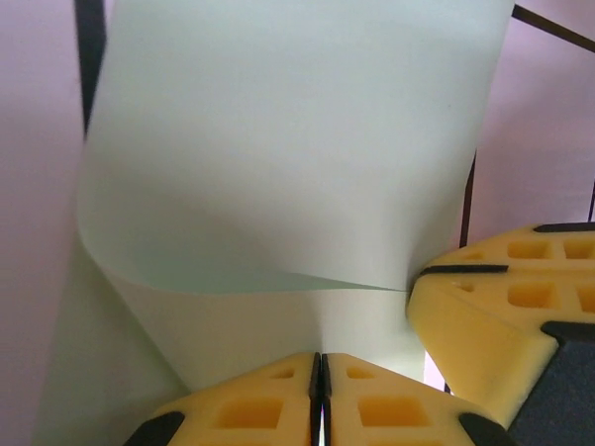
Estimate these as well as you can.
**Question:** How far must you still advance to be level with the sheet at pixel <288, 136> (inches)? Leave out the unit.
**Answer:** 0.4

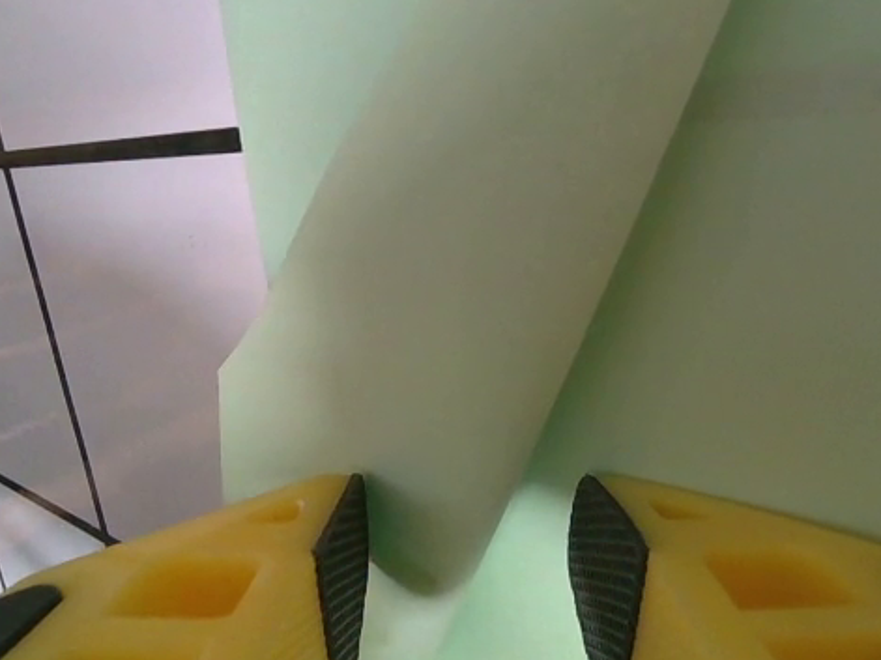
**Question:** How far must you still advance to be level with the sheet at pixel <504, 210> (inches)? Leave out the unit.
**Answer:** 0.3

